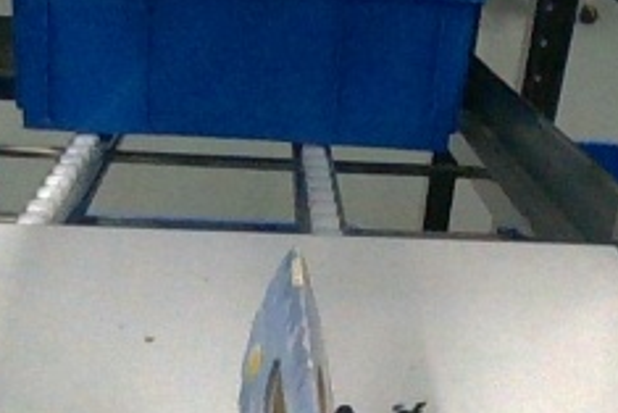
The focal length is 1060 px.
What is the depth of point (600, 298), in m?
0.611
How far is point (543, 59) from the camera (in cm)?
129.6
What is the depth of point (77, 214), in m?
0.910
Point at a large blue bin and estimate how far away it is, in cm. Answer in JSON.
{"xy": [143, 40], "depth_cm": 104.6}
